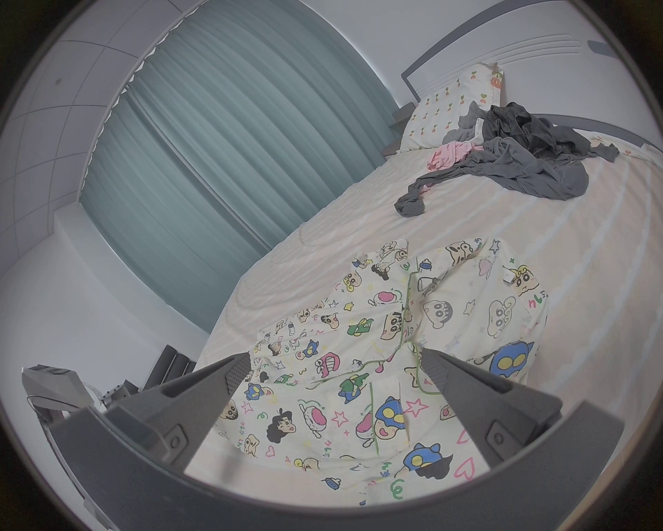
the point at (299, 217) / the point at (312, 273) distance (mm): 1063
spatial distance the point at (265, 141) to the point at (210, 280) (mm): 1498
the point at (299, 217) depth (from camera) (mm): 1533
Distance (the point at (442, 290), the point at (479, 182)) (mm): 345
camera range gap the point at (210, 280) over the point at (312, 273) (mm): 1145
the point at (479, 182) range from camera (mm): 346
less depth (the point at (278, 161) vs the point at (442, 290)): point at (442, 290)
